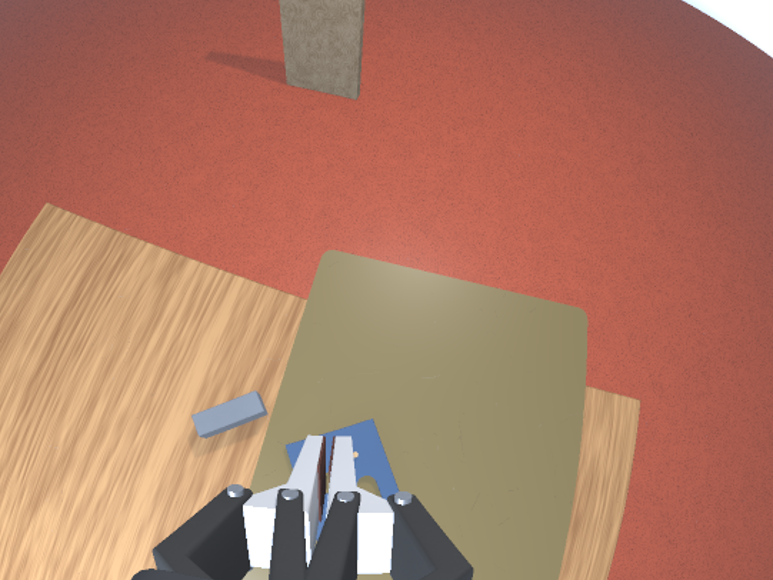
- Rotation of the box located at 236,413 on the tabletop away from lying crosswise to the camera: 27 deg
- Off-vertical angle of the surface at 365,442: 90 deg
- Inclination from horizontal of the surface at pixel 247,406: 1 deg
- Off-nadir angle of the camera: 25 deg
